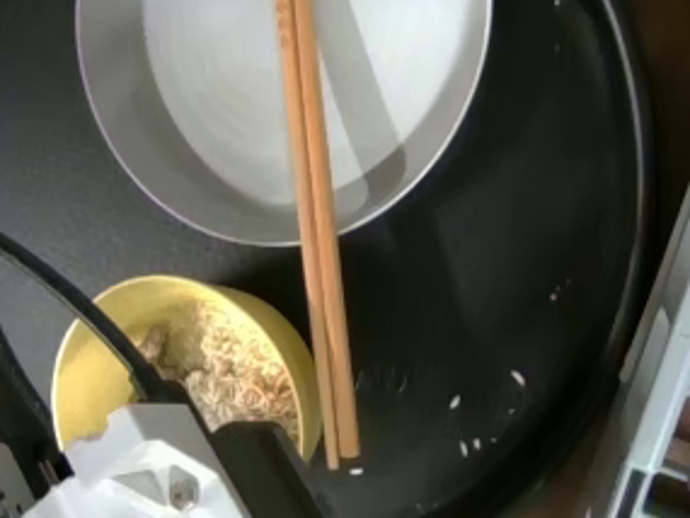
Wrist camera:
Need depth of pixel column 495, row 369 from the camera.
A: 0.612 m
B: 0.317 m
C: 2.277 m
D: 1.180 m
B
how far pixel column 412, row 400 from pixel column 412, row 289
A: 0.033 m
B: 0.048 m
B
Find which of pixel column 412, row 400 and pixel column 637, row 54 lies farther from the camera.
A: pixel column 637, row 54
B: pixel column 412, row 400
B
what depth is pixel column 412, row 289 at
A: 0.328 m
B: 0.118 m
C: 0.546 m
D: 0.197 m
A
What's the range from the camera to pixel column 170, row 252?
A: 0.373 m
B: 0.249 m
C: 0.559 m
A
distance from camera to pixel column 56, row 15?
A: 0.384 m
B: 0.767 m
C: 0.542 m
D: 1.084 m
A
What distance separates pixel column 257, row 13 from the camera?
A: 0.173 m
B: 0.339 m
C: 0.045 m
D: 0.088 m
B
